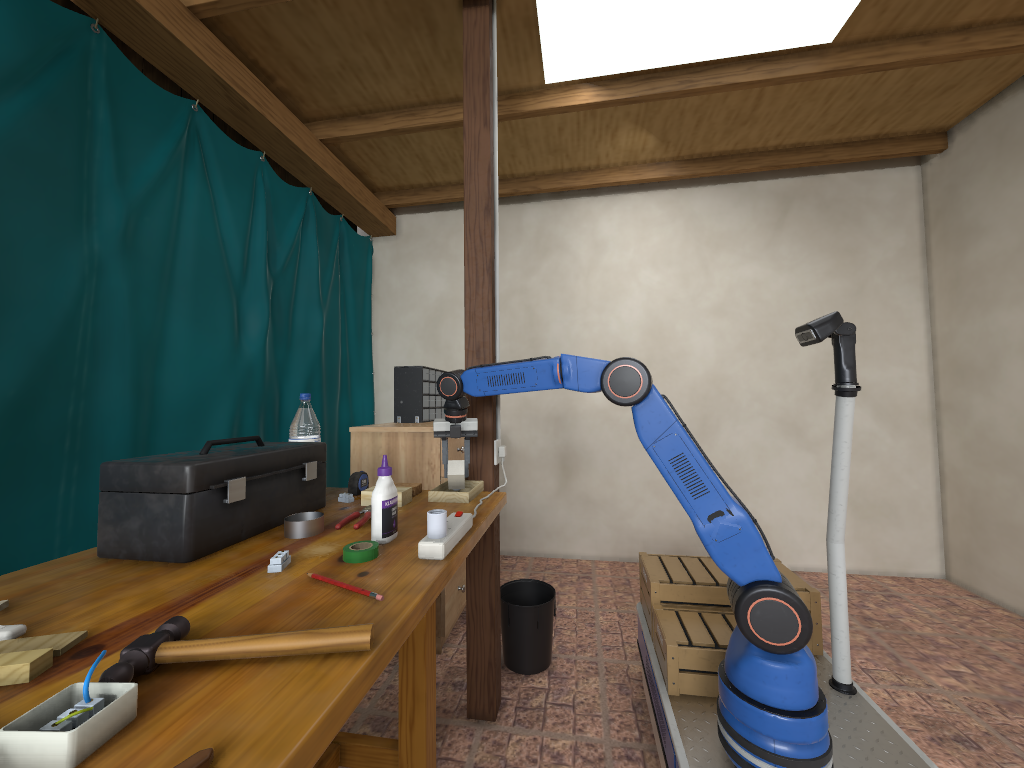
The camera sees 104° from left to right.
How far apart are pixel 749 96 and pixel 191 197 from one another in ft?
8.50

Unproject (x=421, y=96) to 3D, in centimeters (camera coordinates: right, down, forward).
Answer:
(-44.2, -140.5, 195.4)

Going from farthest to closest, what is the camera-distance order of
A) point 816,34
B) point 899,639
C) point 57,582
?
point 899,639
point 816,34
point 57,582

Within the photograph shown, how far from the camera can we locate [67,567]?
70.3 centimetres

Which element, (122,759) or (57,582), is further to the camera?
(57,582)

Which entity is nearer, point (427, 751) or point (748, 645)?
point (748, 645)

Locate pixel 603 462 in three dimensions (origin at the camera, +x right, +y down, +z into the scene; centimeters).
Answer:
(61.1, 52.4, 266.8)

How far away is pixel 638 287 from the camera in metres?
2.68

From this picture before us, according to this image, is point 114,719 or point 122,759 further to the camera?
point 114,719

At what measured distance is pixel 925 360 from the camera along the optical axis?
238.0cm

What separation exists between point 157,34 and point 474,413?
1.67 metres

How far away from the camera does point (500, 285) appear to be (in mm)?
2841

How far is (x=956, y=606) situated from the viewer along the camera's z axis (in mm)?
2011

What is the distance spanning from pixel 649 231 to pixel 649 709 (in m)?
2.54

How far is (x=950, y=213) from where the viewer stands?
7.356 feet

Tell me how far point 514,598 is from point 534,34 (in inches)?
93.16

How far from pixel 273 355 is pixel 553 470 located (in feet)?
5.94

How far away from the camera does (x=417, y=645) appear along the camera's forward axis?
0.94 metres

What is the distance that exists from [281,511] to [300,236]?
1869mm

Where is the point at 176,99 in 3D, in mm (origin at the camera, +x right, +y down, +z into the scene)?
(-1318, -1117, 1570)

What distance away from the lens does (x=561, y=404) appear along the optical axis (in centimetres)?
273.2

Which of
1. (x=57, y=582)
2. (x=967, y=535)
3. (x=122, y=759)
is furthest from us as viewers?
(x=967, y=535)

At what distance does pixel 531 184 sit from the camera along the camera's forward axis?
8.675 feet
